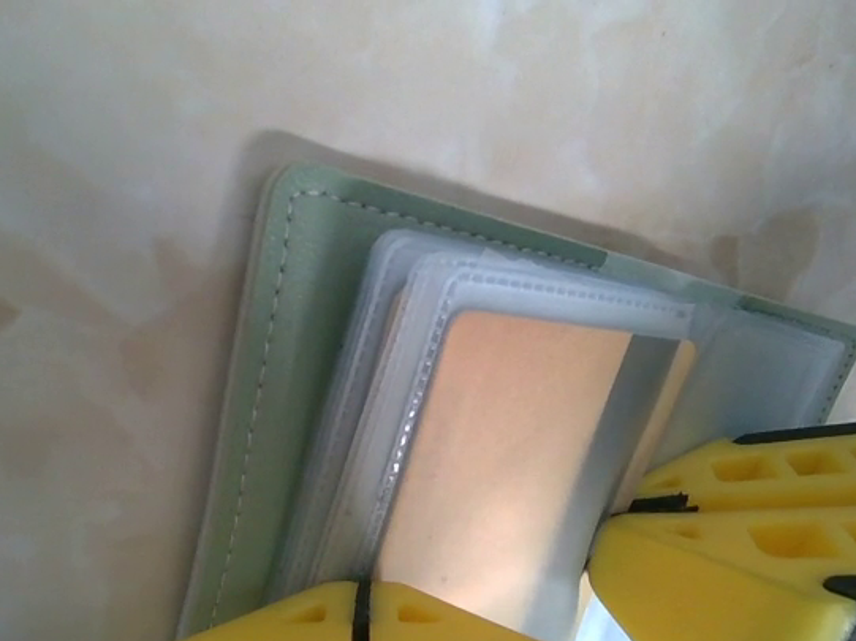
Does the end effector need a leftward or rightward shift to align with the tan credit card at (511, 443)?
right

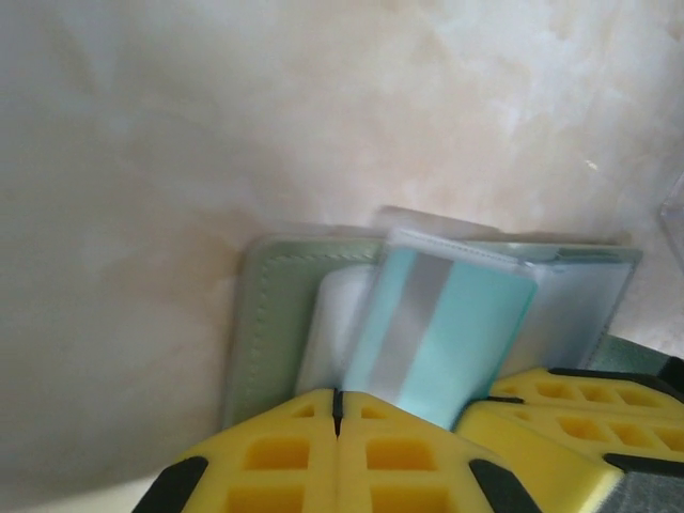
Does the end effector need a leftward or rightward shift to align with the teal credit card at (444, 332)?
right

